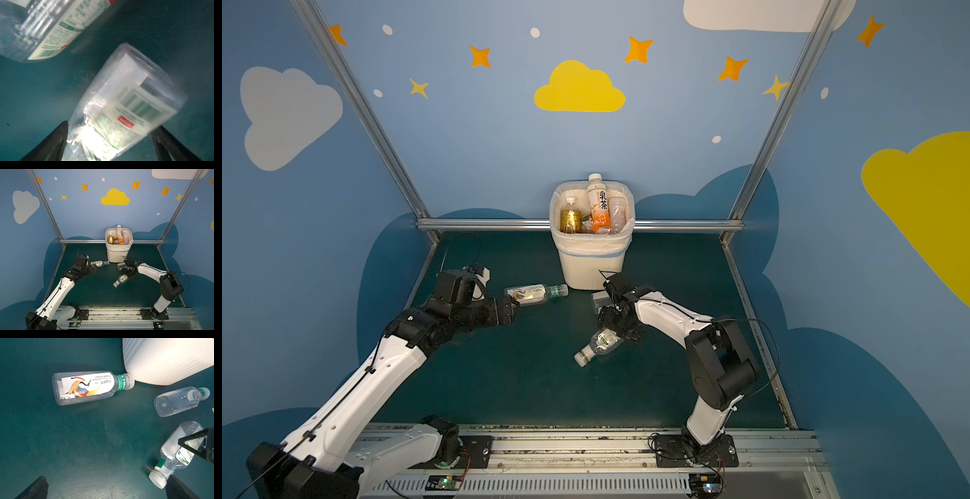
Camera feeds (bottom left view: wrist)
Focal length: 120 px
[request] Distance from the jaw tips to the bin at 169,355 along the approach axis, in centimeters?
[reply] 20
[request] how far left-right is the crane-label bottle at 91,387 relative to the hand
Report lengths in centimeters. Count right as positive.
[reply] -3
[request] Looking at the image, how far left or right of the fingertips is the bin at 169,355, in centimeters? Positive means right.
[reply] 13
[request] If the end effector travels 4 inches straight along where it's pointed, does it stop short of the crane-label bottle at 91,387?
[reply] Yes.
